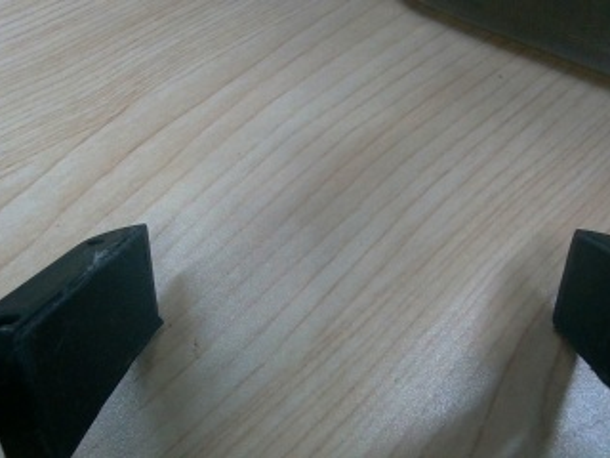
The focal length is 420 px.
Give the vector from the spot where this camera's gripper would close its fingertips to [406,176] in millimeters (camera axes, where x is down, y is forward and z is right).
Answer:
(-16, 0, 15)

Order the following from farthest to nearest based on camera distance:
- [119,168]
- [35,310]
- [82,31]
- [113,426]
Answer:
[82,31] > [119,168] > [113,426] > [35,310]

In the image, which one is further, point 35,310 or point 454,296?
point 454,296

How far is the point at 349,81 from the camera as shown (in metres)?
0.126

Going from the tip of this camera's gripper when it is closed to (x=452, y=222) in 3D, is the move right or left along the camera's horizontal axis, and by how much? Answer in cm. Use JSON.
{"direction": "right", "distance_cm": 2.5}

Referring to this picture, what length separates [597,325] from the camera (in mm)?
74

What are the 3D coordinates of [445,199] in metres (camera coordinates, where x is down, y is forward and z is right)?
(-0.008, 0.108, 0.037)

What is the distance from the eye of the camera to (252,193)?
0.110 m

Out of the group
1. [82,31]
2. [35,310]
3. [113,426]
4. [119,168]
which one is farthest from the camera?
[82,31]

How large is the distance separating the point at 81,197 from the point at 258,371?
0.066 m

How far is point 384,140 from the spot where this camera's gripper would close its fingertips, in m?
0.029

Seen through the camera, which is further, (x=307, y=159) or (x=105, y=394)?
(x=307, y=159)

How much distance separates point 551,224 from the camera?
0.105m

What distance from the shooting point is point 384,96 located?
0.123 meters

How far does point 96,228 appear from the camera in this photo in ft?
0.352

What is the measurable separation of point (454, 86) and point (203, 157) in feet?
0.256

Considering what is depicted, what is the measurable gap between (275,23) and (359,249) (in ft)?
0.277

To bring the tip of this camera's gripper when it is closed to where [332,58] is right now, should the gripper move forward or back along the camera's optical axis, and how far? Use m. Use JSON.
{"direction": "forward", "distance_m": 0.019}

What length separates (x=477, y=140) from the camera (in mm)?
116

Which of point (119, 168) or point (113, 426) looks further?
point (119, 168)

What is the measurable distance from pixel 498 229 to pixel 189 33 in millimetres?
113

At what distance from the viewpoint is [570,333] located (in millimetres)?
85

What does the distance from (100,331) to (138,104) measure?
0.079 m

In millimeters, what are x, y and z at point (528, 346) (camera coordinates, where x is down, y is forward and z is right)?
(27, 92, 51)

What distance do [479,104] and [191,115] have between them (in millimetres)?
85

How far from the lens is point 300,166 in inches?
4.47

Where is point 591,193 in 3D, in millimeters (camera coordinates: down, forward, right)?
(-9, 108, 77)
